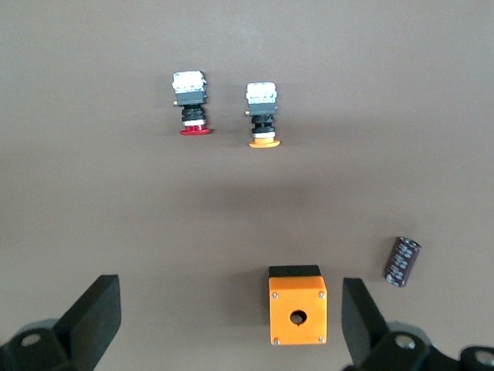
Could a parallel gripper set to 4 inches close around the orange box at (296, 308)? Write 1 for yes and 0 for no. 1
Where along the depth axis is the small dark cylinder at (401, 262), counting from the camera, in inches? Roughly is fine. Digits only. 20
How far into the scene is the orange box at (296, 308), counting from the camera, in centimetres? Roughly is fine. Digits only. 48
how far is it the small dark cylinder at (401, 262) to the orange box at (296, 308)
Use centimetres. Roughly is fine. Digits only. 16
